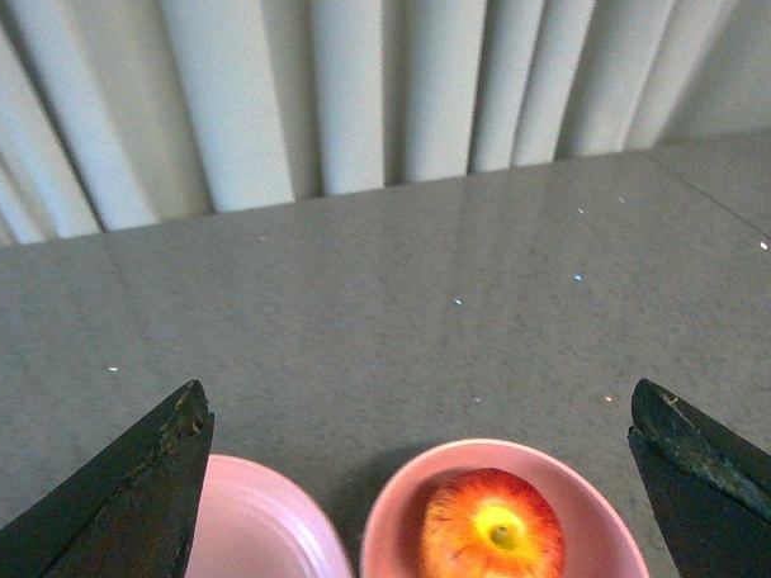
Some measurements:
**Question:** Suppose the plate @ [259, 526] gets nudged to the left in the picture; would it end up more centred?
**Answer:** no

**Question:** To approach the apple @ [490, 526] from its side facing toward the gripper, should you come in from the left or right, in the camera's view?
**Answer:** left

